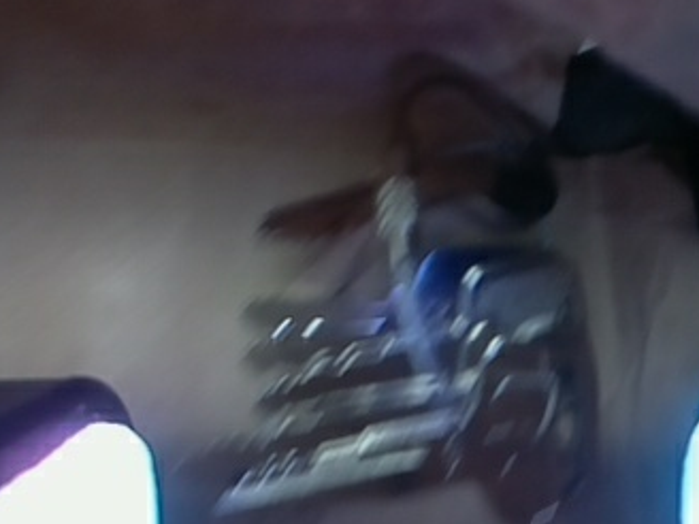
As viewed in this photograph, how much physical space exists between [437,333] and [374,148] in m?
0.031

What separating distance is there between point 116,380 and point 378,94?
0.192 ft

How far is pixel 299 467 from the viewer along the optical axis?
0.341 feet

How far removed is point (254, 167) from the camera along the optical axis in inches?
4.30

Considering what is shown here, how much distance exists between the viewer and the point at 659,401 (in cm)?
10.9

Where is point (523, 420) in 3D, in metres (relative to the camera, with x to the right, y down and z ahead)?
(0.026, 0.024, 0.107)

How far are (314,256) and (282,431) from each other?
2.6cm

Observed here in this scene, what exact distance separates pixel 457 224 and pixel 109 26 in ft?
0.202

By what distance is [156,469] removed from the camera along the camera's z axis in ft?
0.332

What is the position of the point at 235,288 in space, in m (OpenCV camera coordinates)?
(-0.017, 0.004, 0.106)

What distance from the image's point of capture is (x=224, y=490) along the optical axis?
102 mm

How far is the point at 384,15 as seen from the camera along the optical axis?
0.110 meters

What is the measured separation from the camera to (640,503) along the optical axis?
4.33 inches

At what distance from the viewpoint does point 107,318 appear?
0.103 metres

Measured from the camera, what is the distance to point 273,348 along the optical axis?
0.346 feet

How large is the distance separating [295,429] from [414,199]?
3.9 centimetres

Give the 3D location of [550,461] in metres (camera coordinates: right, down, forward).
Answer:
(0.030, 0.030, 0.108)

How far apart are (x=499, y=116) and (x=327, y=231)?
3.4 cm
